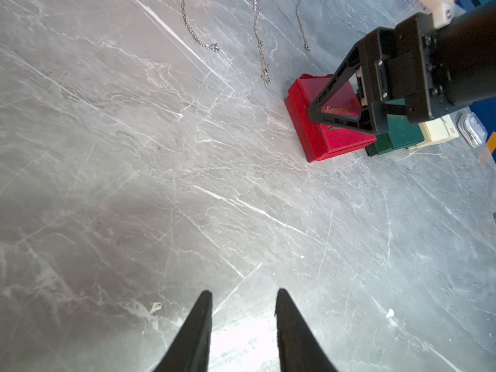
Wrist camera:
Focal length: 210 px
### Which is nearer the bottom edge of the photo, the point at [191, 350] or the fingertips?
the point at [191, 350]

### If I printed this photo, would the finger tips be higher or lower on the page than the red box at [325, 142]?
lower

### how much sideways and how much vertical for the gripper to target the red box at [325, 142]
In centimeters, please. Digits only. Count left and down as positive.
[-8.4, -2.3]

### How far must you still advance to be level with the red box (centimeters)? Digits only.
15.2

